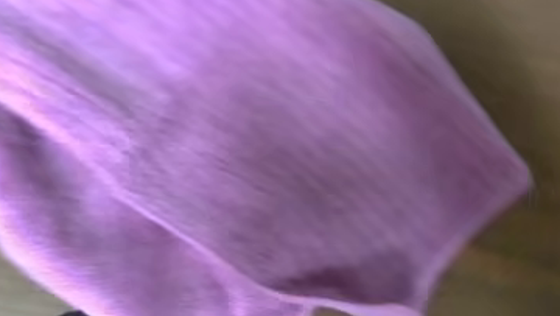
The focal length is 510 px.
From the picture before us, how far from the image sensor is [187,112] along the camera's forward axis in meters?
0.240

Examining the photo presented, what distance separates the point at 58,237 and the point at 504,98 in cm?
23.4

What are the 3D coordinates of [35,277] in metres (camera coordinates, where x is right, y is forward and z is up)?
(-0.098, 0.209, -0.048)

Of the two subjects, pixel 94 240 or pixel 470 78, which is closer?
pixel 94 240

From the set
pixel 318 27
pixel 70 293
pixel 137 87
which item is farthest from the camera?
pixel 318 27

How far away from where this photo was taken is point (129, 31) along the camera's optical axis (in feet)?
0.796

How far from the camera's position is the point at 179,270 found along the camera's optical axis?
0.223 m

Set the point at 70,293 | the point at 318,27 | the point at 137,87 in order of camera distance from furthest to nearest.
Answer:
1. the point at 318,27
2. the point at 137,87
3. the point at 70,293

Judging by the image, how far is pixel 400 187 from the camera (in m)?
0.251

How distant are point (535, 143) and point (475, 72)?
53mm

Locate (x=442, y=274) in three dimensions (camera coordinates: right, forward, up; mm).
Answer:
(81, 244, -58)

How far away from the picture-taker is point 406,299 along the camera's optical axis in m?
0.238

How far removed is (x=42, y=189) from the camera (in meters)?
0.220

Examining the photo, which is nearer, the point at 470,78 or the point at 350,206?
the point at 350,206

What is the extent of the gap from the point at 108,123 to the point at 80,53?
3.7cm

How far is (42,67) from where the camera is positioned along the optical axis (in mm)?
229

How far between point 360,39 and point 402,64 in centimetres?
2.6

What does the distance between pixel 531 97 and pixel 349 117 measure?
112mm

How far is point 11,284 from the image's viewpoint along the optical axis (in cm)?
21.1

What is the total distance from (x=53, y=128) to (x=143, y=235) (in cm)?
5.8

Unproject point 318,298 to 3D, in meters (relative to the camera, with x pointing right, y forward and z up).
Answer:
(0.018, 0.225, -0.063)

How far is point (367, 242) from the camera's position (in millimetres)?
241
